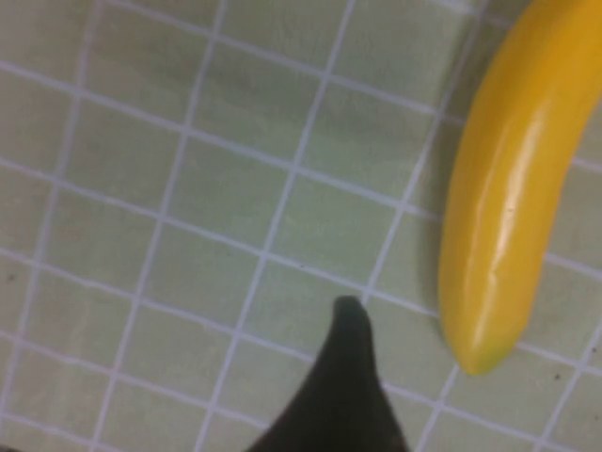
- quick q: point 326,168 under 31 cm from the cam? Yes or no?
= yes
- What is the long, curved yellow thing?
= It looks like a banana, possibly a toy one.
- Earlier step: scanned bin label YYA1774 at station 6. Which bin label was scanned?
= YYA1774
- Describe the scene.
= A yellow, banana-like object lies on a greenish-grey surface marked with a grid of pale lines. A blurry dark shape, likely part of the gripper, pokes in from the bottom edge. The yellow object is on the right and runs out of view near the top corner.
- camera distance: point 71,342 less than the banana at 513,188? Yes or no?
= no
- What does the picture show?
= A yellow banana on a tiled or grid-lined surface, with a blurry dark gripper part in the foreground.
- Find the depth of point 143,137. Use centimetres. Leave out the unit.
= 22.9
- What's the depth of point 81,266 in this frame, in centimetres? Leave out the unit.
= 24.3
